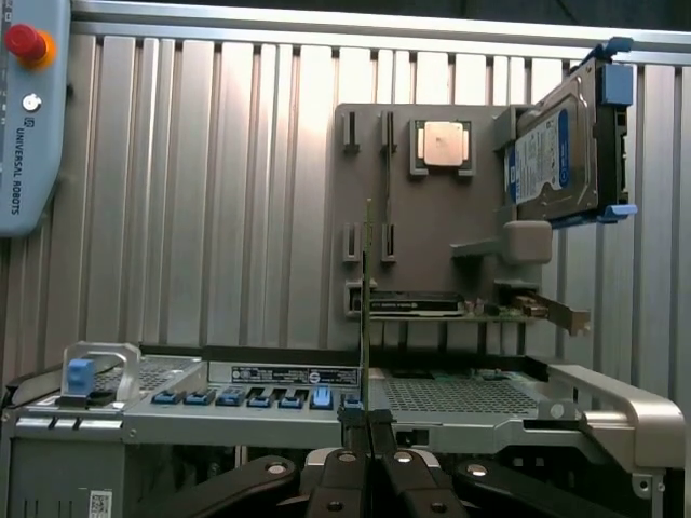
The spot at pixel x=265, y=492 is 33.0 centimetres above the table.
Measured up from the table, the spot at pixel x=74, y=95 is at 0.0 centimetres.
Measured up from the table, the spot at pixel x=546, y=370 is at 5.4 centimetres.
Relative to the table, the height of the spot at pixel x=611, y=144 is 15.7 centimetres.
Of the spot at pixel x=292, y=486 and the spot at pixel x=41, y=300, the spot at pixel x=41, y=300 is lower.
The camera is 42.4 centimetres above the table.
